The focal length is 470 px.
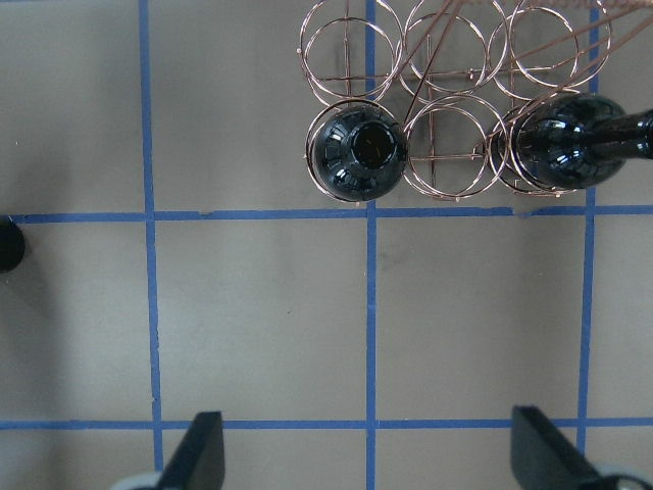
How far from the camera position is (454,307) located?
20.50 inches

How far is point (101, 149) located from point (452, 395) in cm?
47.3

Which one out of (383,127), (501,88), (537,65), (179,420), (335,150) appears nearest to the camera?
(383,127)

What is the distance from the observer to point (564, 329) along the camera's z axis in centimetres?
52.1

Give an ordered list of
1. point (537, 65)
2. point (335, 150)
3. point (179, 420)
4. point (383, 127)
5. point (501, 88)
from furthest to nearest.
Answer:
1. point (179, 420)
2. point (537, 65)
3. point (501, 88)
4. point (335, 150)
5. point (383, 127)

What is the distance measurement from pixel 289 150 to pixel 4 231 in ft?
1.029

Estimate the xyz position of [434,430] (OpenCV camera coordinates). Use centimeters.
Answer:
(11.5, 21.3, 53.3)

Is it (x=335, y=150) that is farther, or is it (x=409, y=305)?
(x=409, y=305)

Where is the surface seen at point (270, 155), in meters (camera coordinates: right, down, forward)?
(-0.067, -0.094, 0.510)

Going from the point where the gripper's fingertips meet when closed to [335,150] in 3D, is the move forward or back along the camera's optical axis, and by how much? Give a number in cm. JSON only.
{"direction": "forward", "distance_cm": 17.7}

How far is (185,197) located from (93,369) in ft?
0.731

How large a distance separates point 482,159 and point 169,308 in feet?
1.242

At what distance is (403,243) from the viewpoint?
516 millimetres

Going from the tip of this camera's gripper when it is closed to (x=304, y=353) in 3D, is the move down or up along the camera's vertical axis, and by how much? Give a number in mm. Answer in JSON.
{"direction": "down", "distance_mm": 65}

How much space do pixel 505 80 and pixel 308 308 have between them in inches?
12.76

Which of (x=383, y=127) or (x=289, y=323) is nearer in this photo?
(x=383, y=127)

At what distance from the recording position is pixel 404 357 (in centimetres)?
52.6

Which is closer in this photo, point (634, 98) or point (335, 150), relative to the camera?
point (335, 150)

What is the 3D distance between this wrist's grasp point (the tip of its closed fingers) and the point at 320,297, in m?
0.363

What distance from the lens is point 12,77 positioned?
0.507 m

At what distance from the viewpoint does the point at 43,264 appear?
0.524m

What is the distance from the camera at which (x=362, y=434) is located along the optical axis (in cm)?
53.5

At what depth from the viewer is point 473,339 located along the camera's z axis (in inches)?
20.60

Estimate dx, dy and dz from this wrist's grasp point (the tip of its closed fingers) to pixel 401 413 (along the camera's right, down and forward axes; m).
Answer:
(0.067, 0.134, 0.372)

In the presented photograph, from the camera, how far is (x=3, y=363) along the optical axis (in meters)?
0.535

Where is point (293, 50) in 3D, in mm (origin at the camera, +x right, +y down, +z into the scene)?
(-42, -204, 500)

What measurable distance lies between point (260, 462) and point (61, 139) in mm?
423
